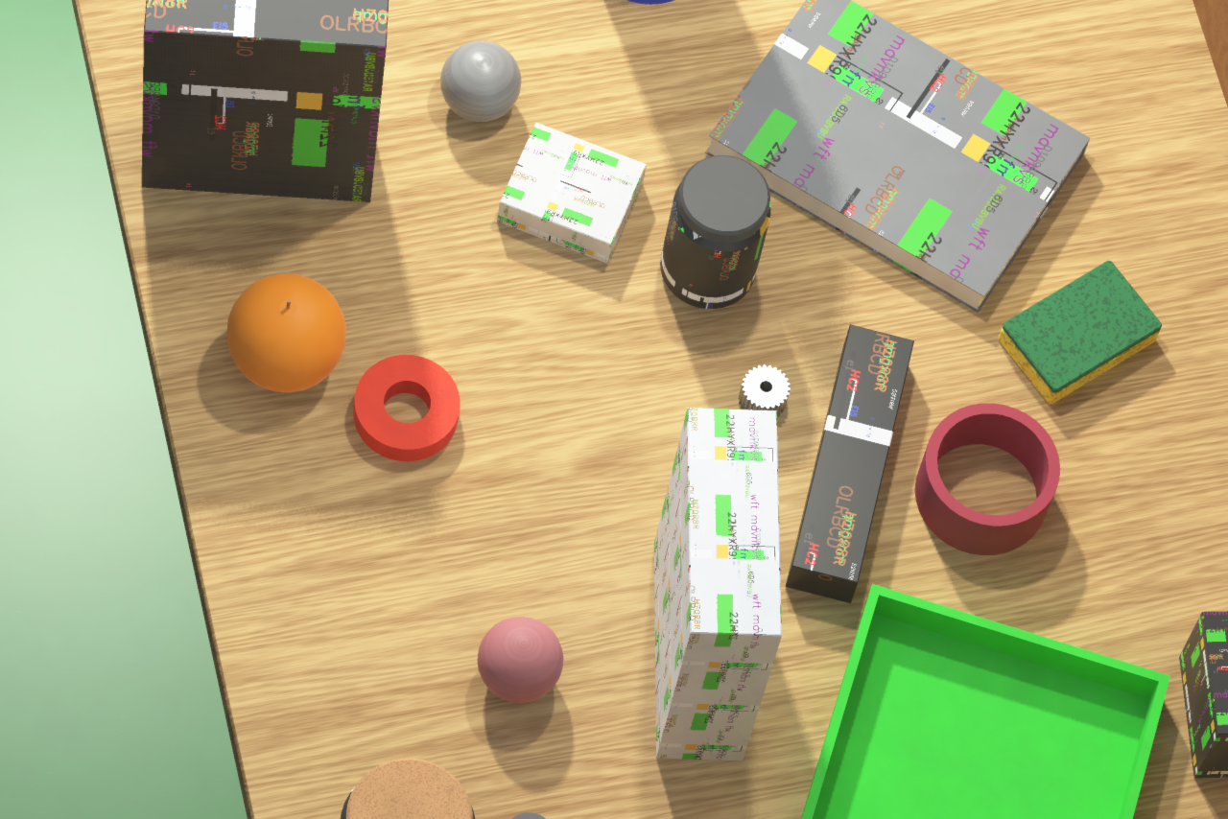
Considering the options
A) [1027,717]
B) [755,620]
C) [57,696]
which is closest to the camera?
[755,620]

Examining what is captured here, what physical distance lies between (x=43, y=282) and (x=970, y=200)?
1230 millimetres

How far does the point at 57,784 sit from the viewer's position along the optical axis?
4.130 meters

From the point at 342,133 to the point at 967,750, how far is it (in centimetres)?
59.1

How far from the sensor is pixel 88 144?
173.49 inches

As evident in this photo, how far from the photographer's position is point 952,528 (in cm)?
326.2

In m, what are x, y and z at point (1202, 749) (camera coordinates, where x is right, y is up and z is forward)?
(0.389, -0.225, 3.198)

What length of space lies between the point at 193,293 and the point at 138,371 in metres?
1.007

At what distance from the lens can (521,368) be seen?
3312 mm

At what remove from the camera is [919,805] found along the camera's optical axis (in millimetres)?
3194

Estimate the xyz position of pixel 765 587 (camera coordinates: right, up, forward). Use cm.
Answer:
(9.5, -11.1, 302.7)

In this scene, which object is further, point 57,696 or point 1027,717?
point 57,696

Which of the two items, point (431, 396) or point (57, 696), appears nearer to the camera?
point (431, 396)

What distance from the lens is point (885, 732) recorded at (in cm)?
321.5

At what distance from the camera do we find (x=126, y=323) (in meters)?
4.330

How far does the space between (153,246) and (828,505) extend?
500mm

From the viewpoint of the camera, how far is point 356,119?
3253 mm
